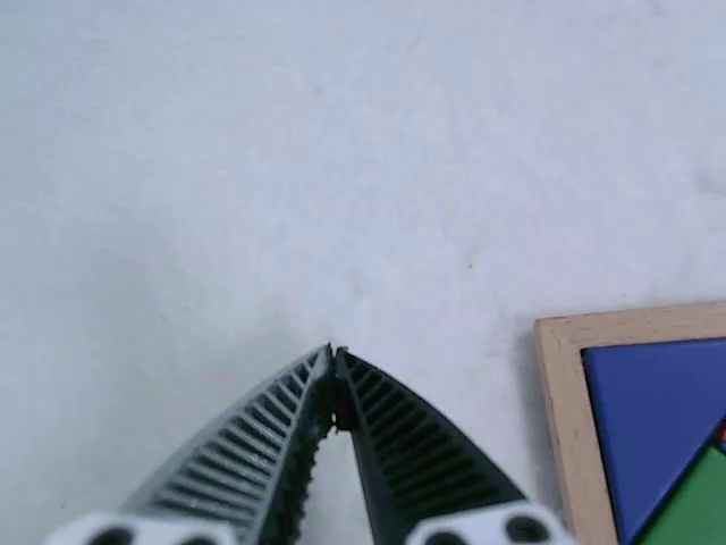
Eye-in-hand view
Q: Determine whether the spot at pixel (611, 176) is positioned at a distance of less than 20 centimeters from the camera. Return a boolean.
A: true
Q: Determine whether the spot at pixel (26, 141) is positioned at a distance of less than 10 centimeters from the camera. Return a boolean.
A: false
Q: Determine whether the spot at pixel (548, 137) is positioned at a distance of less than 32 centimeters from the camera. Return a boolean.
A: true
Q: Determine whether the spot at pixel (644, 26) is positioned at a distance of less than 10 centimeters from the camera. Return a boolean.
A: false
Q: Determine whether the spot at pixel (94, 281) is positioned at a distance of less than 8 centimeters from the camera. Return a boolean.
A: false
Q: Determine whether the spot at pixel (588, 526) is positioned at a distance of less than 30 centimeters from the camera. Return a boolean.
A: true
